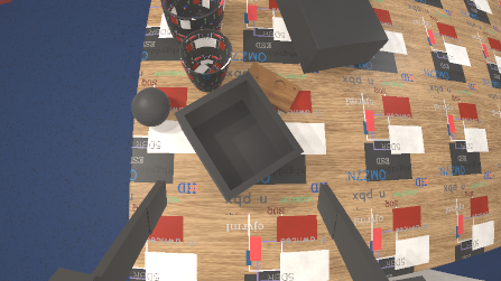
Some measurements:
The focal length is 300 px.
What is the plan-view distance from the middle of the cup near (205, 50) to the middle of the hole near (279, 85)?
11.3 centimetres
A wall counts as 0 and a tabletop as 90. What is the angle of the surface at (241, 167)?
90 degrees
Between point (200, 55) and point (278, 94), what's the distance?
13.5 centimetres
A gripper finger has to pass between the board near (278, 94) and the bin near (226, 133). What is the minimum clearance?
0.6 centimetres
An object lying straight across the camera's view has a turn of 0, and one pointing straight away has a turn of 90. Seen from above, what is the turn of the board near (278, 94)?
29 degrees
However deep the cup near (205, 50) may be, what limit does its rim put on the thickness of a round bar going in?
6.7 centimetres
